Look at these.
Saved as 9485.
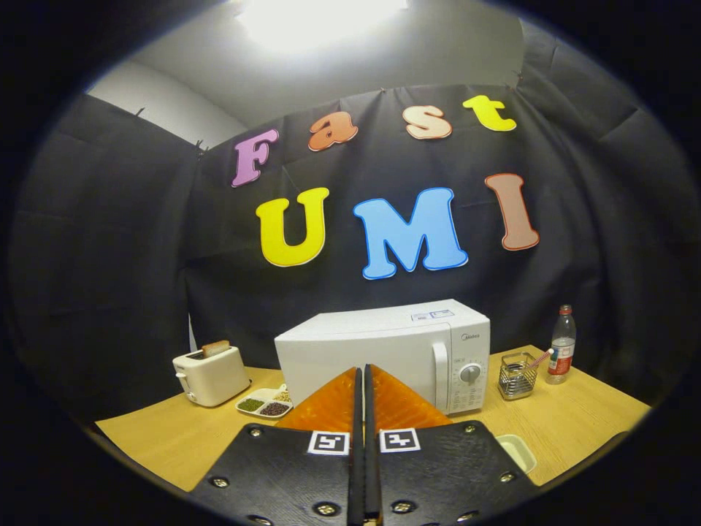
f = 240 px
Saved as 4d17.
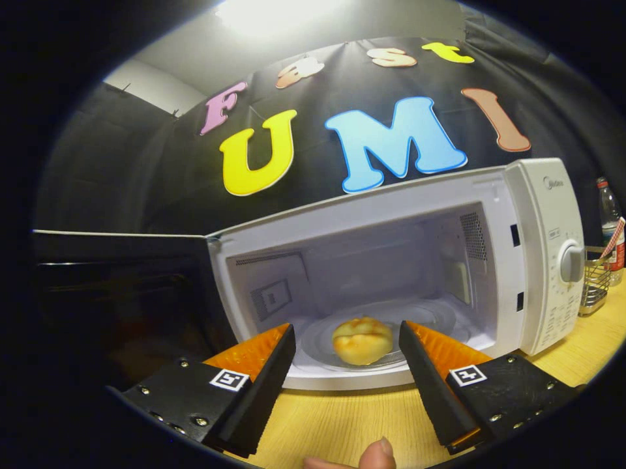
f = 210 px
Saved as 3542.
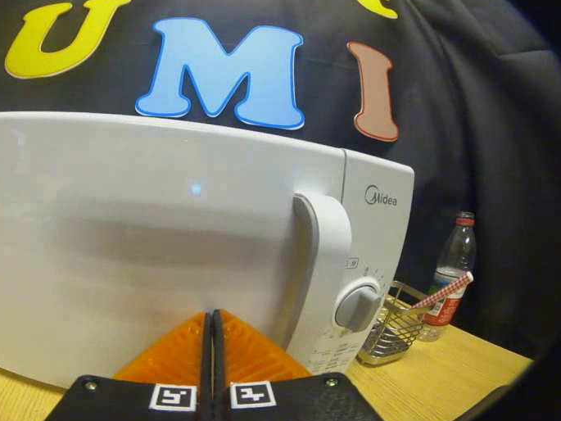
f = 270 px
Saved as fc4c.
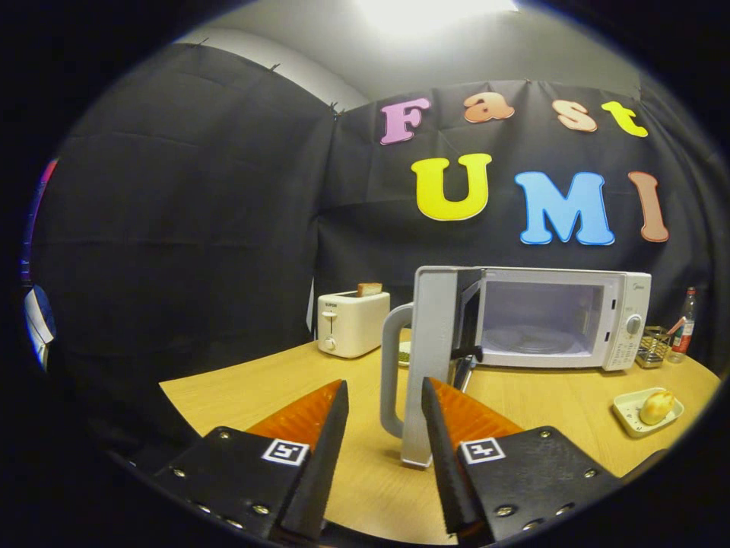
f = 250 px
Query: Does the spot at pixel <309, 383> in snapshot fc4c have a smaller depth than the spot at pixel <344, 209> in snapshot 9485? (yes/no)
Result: Yes
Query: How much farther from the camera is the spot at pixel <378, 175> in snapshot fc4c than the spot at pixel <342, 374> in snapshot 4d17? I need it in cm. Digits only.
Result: 81.2
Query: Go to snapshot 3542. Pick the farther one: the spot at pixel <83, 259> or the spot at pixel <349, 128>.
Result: spot at pixel <349, 128>
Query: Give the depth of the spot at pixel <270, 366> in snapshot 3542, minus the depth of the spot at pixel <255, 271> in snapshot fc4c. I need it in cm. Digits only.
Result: -77.6
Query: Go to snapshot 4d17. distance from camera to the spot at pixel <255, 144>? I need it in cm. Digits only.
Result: 63.8
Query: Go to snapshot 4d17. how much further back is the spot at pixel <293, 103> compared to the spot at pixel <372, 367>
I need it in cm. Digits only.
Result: 44.8
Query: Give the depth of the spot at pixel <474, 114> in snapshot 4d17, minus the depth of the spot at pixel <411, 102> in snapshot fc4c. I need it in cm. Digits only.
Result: -56.2
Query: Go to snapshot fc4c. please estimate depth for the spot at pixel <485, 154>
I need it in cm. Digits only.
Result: 76.4
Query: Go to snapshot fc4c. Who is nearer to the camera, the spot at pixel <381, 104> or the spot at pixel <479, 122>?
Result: spot at pixel <479, 122>
